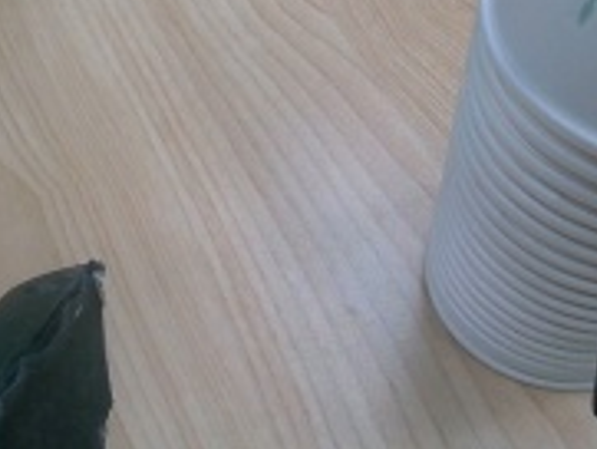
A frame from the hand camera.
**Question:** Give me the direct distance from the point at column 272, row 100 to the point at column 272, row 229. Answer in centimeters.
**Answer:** They're about 5.2 centimetres apart.

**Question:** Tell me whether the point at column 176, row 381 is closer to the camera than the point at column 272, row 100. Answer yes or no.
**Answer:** yes

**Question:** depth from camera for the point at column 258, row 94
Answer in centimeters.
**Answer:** It's 24.9 centimetres away.

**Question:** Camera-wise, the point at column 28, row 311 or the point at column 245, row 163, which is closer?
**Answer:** The point at column 28, row 311 is closer.

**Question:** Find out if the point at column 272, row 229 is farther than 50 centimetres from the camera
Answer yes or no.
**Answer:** no

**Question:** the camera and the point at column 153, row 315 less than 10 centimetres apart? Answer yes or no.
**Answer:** no

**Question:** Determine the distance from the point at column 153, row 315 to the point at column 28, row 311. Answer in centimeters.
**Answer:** Approximately 12.5 centimetres.

